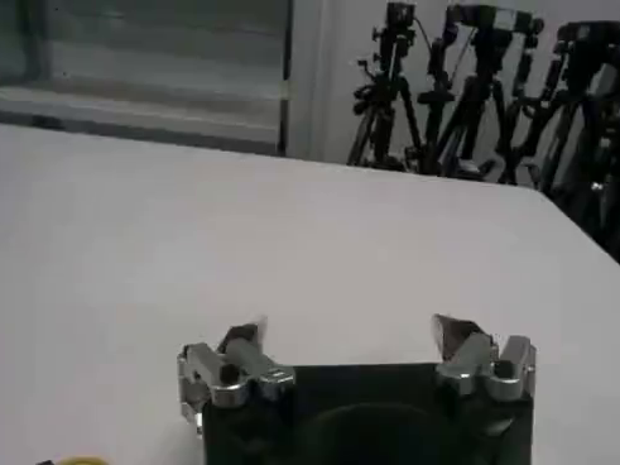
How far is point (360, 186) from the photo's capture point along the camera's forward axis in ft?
1.949

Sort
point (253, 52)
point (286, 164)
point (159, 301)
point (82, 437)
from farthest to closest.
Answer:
1. point (253, 52)
2. point (286, 164)
3. point (159, 301)
4. point (82, 437)

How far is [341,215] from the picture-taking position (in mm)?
502

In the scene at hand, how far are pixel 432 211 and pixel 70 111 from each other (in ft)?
3.491

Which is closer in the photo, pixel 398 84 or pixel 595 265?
pixel 595 265

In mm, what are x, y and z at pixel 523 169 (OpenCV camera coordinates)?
(729, -213, 1374)

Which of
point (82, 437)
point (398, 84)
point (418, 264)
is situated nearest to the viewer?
point (82, 437)

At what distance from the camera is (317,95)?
1.522 metres

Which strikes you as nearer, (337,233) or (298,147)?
(337,233)

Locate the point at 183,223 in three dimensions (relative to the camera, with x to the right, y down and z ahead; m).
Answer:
(-0.132, -0.010, 0.452)

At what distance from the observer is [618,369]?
0.284 meters

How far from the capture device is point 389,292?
14.09 inches

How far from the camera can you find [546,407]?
0.251m

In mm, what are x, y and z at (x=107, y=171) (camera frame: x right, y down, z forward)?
(-265, -80, 574)

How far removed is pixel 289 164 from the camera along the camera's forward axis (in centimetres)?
65.6

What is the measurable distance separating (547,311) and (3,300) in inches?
16.95

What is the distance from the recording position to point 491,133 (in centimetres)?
136.9

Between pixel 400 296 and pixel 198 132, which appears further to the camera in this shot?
pixel 198 132

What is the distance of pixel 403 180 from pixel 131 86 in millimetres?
1168

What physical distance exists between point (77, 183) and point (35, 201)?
0.060m

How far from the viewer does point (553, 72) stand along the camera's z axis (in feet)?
4.101

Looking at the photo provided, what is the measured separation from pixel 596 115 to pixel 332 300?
3.639ft

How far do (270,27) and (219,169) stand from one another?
0.933 metres
